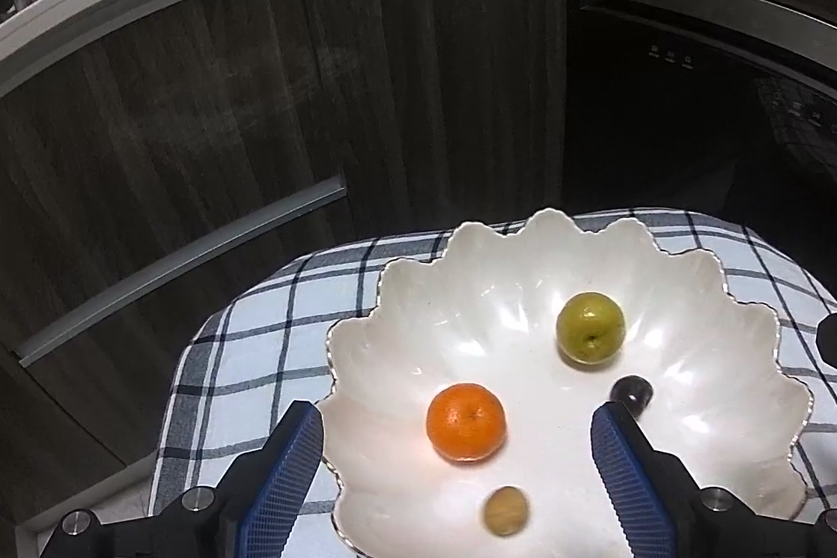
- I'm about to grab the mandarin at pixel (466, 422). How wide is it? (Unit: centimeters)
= 4.6
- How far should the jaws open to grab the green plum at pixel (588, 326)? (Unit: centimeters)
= 4.7
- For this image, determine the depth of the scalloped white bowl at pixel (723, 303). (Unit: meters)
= 0.273
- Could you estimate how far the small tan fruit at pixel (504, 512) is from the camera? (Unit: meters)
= 0.223
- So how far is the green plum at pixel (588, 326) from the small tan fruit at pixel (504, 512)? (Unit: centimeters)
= 12.7
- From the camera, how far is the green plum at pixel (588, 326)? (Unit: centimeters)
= 28.4
